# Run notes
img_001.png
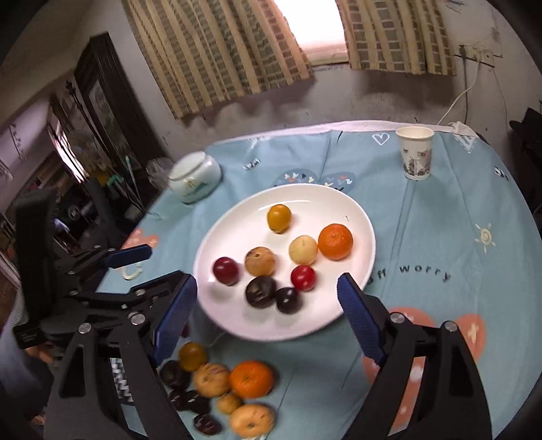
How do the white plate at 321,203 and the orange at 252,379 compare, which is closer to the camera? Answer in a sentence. Of the white plate at 321,203 and the orange at 252,379, the one in front from the camera's view is the orange.
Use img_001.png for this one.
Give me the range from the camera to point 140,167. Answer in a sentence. The camera's distance to point 140,167 comes out to 138.2 centimeters.
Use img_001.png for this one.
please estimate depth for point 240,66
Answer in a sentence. Along the camera's viewing axis, point 240,66 is 71.8 centimeters out.
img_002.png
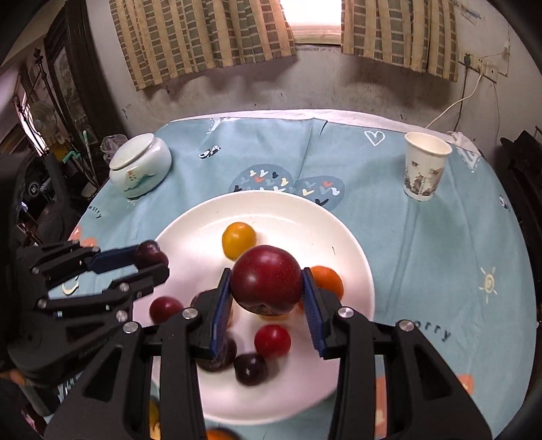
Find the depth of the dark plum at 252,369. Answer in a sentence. Seen from the camera, the dark plum at 252,369 lies at a depth of 13.5 centimeters.
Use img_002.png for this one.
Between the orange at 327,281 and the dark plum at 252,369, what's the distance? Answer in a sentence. A straight line from the orange at 327,281 to the dark plum at 252,369 would be 9.7 centimeters long.
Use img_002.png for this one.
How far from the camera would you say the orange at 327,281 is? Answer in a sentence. The image puts the orange at 327,281 at a depth of 16.4 centimeters.
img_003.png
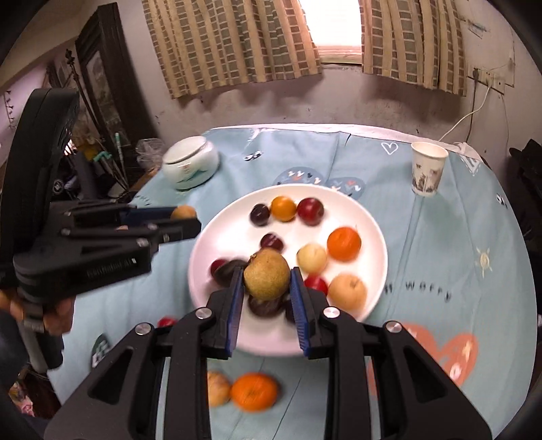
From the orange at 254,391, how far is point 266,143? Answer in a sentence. Measured point to point, the orange at 254,391 and point 266,143 are 49.2 centimeters apart.
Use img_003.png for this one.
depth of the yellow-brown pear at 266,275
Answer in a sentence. The camera is separated from the yellow-brown pear at 266,275 by 10.8 centimeters.
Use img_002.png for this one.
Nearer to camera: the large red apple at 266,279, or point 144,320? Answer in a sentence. Of the two, the large red apple at 266,279 and point 144,320, the one nearest the camera is the large red apple at 266,279.
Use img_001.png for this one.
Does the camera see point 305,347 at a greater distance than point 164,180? No.
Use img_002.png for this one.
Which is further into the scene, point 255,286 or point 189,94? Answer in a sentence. Of point 255,286 and point 189,94, the camera is farther from point 189,94.
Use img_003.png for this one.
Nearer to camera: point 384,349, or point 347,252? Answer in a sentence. Looking at point 384,349 and point 347,252, the camera sits closer to point 384,349.
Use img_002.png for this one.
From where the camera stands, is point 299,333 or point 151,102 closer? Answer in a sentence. Out of point 299,333 and point 151,102, closest to the camera is point 299,333.
